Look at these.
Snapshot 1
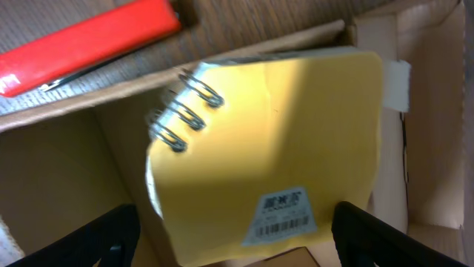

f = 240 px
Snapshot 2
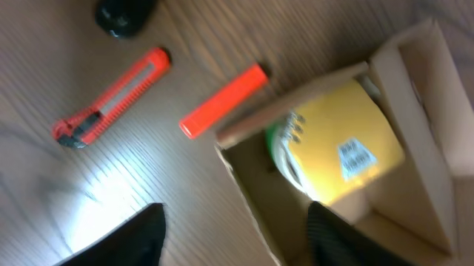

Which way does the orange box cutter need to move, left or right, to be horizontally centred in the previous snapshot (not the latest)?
Right
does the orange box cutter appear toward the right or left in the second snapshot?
Left
